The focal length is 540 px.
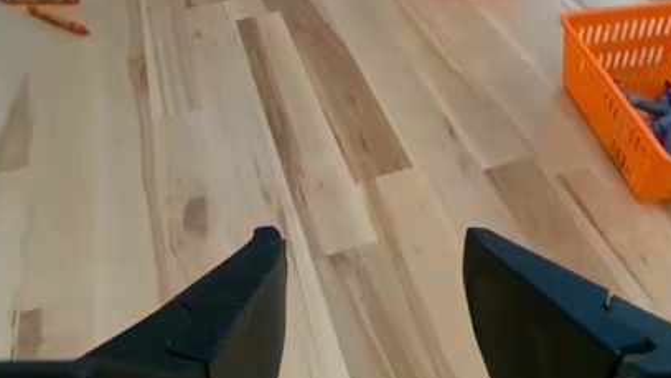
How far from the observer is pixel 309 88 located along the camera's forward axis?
1.439ft

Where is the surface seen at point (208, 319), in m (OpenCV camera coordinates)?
(-0.016, 0.016, 0.068)

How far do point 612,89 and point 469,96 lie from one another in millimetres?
110

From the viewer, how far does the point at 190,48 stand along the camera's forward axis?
48.2 centimetres

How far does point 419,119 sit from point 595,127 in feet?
0.416

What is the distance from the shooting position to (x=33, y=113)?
43.7 cm

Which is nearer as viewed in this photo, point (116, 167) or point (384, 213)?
point (384, 213)

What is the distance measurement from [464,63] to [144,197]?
0.910 feet

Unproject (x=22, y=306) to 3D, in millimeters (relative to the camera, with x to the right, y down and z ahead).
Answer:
(-190, 71, 326)

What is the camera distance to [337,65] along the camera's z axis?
1.494 ft

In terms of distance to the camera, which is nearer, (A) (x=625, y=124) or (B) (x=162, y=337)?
(B) (x=162, y=337)

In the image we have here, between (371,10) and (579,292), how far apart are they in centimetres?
46.7

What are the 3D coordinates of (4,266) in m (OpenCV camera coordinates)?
(-0.213, 0.049, 0.344)

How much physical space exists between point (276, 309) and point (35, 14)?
0.565 m

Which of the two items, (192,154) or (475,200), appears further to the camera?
(192,154)

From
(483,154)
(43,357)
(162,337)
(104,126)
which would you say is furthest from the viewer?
(104,126)

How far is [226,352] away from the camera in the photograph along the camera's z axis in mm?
63

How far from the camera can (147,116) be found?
427mm

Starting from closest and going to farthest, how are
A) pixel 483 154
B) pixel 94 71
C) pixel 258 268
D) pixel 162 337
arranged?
pixel 162 337 < pixel 258 268 < pixel 483 154 < pixel 94 71

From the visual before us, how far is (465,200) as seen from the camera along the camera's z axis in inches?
14.11

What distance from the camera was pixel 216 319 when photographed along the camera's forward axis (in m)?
0.068

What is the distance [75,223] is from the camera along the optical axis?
14.31 inches

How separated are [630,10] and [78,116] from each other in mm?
438
